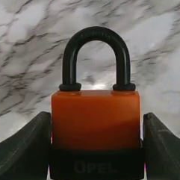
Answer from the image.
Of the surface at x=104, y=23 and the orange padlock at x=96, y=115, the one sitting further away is the surface at x=104, y=23.
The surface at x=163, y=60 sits 23.9 cm from the camera.
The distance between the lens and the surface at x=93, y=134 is 13.3 cm.
